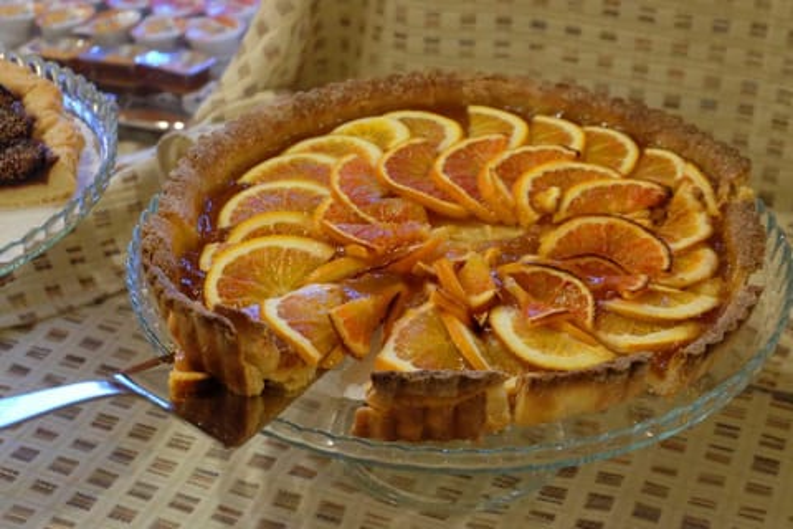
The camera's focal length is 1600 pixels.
Prompt: In this photo, does the caramelized orange slice at (608,243) lie less than 2 m from the point the shot was taken from? Format: JSON
Response: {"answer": true}

Prompt: Please compare the point at (336,119) and the glazed orange slice at (261,268) and say which is nearer to the camera. Format: JSON
Response: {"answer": "glazed orange slice at (261,268)"}

Prompt: Give the depth of the tart with orange slices at (455,252) relative to the camera. I need it in metres. Format: JSON
Response: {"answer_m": 0.740}

Prompt: Estimate how far from the lens the point at (455,300) is. I need it in metres. Format: JSON
Response: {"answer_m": 0.700}

Prompt: Looking at this photo, what's the depth of the point at (321,245) in metres? Format: JSON
Response: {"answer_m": 0.740}

Prompt: Tell me the distance between the camera and the point at (625,250). I need it in metres. Format: JSON
Response: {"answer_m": 0.735}

Prompt: How far would I have to move to get from the point at (336,119) to the glazed orange slice at (261,268) in a straight line in metres? Format: JSON
Response: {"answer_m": 0.163}

Prompt: The caramelized orange slice at (608,243) from the tart with orange slices at (455,252), distance in metres? Format: JSON
Response: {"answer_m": 0.071}

